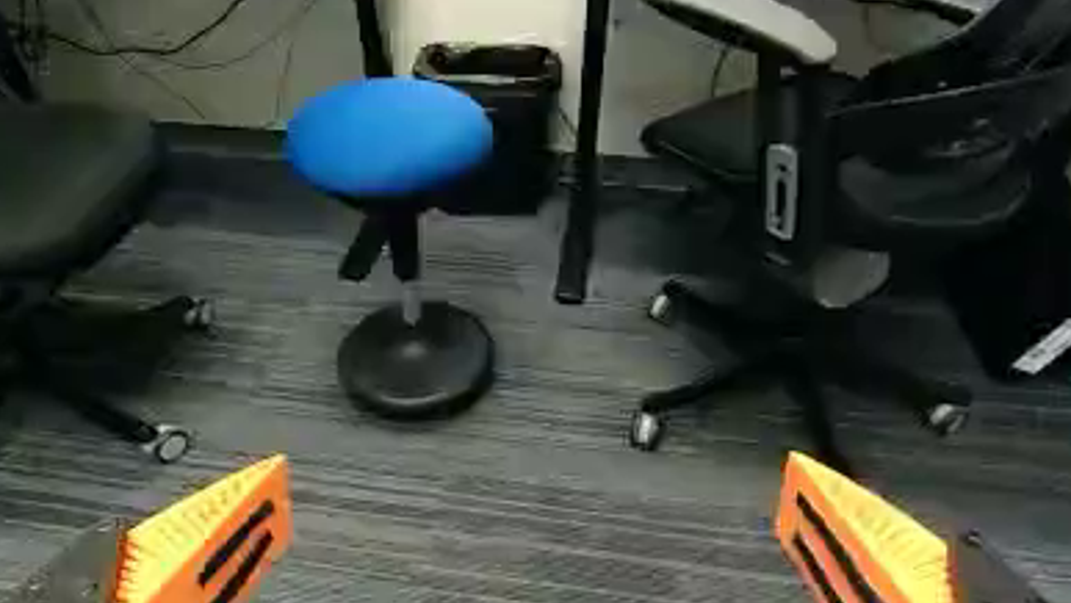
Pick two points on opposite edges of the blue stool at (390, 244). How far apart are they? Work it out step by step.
True size ≈ 60.5 cm
Opposite edges: (389, 78), (393, 416)
Apparent size = √((393 - 389)² + (416 - 78)²) = 338 px
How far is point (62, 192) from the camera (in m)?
0.94
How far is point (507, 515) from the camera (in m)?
1.16
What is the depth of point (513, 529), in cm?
113.6
